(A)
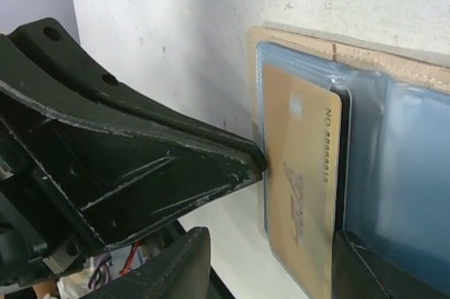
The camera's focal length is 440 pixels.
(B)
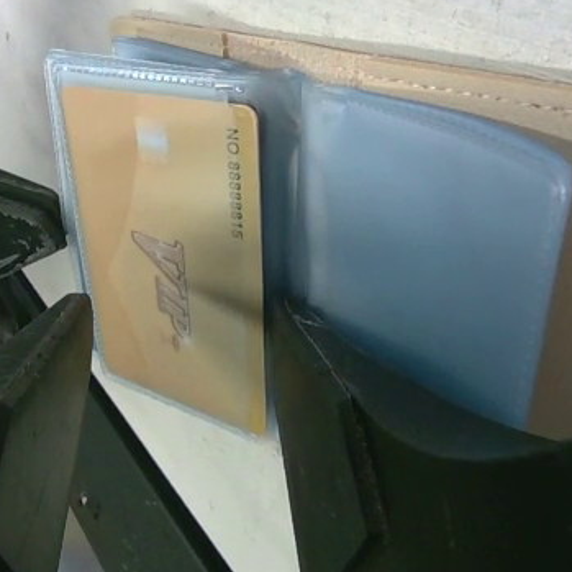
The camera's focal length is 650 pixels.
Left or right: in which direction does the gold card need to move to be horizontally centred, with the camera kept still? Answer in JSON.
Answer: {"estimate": "right"}
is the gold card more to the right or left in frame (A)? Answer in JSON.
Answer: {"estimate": "right"}
